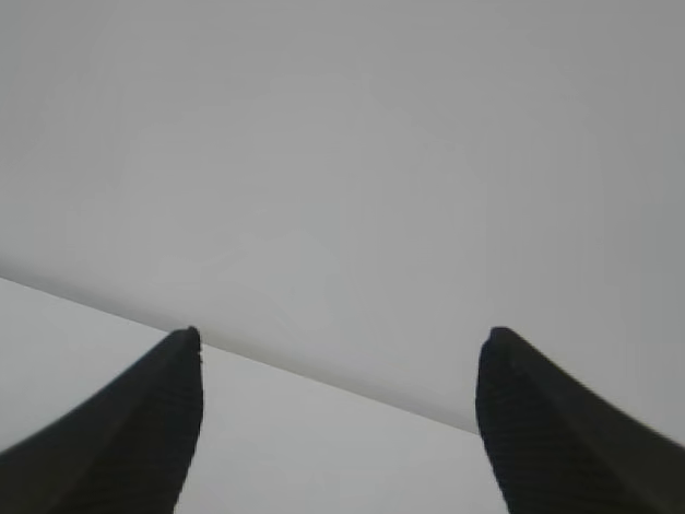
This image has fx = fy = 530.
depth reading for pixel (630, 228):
41.2 cm
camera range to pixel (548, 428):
8.7 cm
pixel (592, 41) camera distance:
36.8 cm
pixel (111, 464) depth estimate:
7.7 cm
